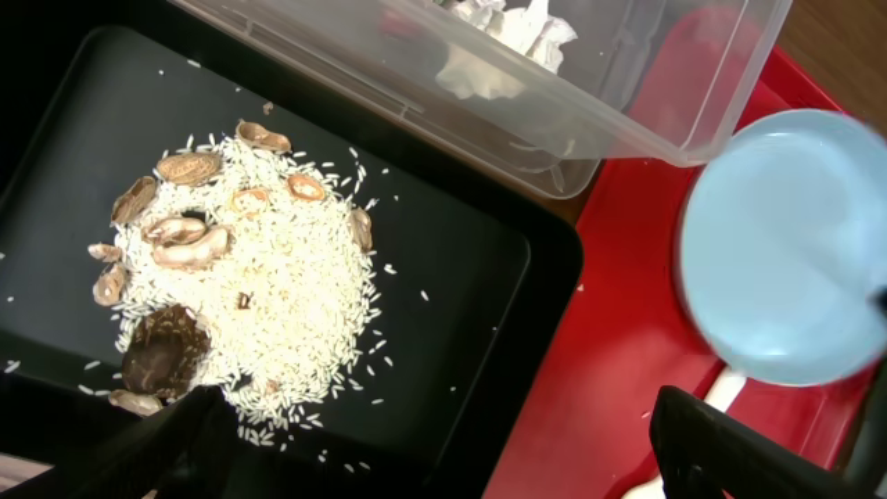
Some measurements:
the shallow black rectangular tray at (478, 248) sideways distance from gripper:
Right by 2.0 cm.
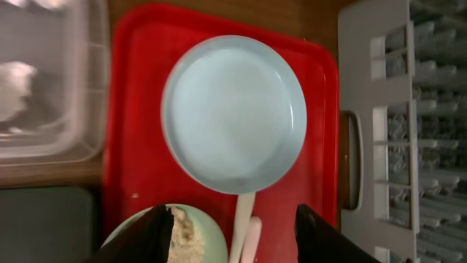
the red serving tray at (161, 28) sideways distance from gripper:
Left by 8.1 cm.
